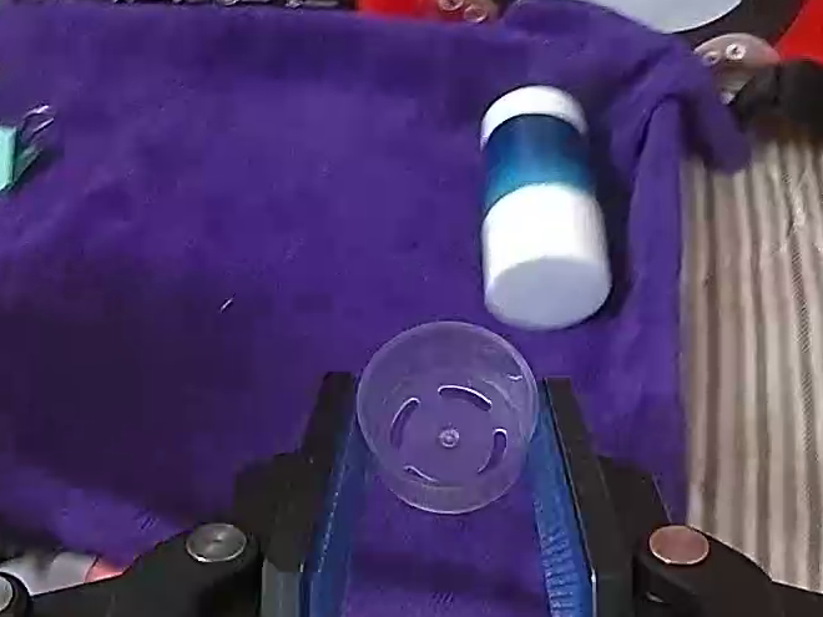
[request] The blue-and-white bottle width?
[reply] approx. 3.6 cm
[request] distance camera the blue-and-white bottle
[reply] approx. 21.6 cm
